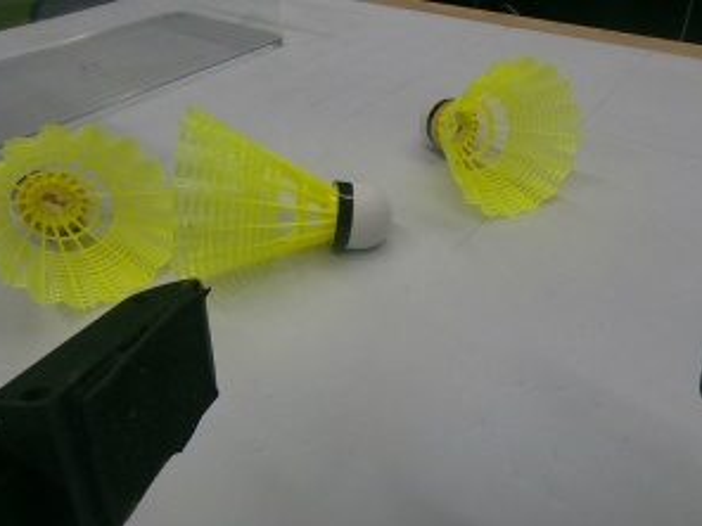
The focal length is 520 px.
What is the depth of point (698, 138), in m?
0.282
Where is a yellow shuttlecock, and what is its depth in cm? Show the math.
Position in the image: (69, 209)
Opposite edges: (73, 131), (73, 306)
Size in the image = 306 - 131 = 175 px
Real size: about 6.3 cm
Depth = focal length * real size / size in the image = 520 * 6.3 / 175 = 18.7 cm
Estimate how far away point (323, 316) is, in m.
0.188
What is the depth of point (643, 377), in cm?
16.6
